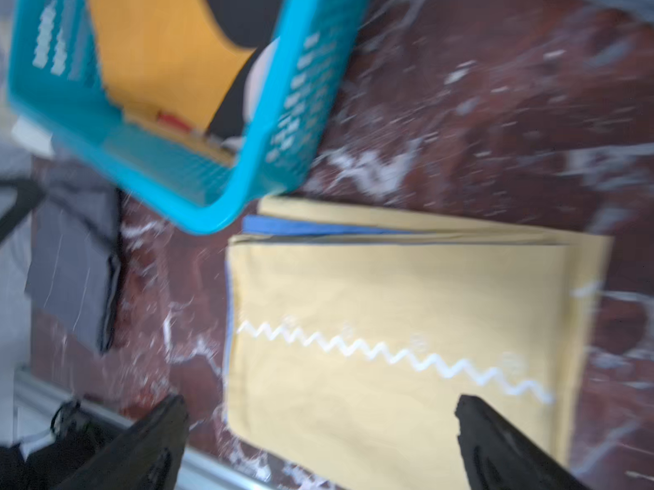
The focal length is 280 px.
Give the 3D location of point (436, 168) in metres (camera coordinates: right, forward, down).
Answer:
(0.076, 0.198, -0.050)

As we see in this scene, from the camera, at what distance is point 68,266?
395 mm

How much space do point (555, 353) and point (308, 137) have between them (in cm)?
20.4

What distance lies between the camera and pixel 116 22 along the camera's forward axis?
11.67 inches

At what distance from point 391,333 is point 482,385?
0.062 metres

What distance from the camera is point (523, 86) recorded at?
17.7 cm

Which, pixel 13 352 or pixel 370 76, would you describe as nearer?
pixel 370 76

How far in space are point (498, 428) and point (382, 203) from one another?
0.157 meters

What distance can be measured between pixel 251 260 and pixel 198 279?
0.097m

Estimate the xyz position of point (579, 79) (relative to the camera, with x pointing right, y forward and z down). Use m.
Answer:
(0.146, 0.165, -0.089)

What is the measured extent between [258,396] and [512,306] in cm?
21.6

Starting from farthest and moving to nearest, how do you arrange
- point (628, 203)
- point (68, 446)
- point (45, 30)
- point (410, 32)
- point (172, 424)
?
point (68, 446) → point (45, 30) → point (410, 32) → point (628, 203) → point (172, 424)

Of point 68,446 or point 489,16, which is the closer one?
point 489,16

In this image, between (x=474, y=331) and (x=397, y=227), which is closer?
(x=474, y=331)

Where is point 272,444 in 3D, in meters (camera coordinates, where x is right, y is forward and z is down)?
(-0.050, 0.250, 0.167)

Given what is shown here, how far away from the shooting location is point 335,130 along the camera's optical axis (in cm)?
23.2

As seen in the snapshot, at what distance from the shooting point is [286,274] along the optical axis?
232mm

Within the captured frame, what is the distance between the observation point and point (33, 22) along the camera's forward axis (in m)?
0.270

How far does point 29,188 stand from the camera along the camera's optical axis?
0.653 ft

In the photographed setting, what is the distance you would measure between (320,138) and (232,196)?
0.344 feet

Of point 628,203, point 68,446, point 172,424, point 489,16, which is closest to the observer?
point 172,424

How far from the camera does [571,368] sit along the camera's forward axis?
0.542 ft

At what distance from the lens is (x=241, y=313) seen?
10.14 inches
